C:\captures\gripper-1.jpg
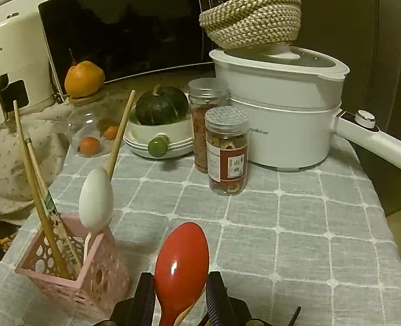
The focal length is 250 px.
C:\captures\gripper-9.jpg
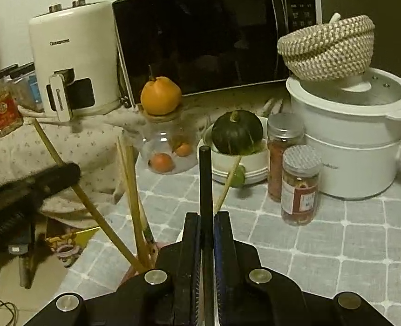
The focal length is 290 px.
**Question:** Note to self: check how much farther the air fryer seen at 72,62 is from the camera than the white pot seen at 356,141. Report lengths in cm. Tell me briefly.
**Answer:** 23 centimeters behind.

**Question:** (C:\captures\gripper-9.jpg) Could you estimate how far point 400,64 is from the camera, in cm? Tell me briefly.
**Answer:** Depth: 52 centimeters.

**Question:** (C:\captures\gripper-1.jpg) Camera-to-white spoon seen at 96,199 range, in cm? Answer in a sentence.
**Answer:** The depth is 17 centimeters.

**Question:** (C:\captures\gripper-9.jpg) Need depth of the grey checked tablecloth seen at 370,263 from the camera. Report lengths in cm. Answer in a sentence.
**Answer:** The camera is 34 centimeters from the grey checked tablecloth seen at 370,263.

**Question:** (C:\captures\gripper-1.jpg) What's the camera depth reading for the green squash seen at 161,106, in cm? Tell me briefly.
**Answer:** Estimated at 43 centimeters.

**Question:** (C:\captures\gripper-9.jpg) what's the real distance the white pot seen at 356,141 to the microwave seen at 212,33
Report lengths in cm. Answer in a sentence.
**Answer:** I'd say 37 centimeters.

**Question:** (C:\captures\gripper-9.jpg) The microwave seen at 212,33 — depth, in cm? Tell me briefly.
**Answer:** Depth: 56 centimeters.

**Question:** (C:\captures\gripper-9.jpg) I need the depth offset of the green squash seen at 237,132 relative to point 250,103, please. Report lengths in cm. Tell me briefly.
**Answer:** Just about -18 centimeters.

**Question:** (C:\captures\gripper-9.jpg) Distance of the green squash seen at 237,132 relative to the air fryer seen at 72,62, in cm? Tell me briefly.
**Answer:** Somewhere around 43 centimeters.

